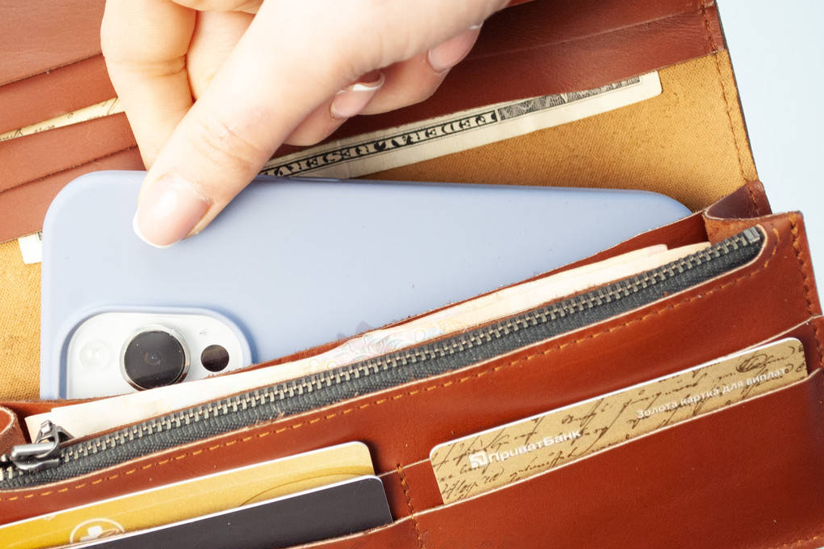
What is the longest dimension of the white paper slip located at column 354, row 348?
My estimate is 15.8 centimeters.
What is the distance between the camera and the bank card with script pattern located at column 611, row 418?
It's 22.8 centimeters away.
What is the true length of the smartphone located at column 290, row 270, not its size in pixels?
Roughly 15.9 centimeters.
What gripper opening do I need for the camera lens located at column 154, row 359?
About 1.6 centimeters across.
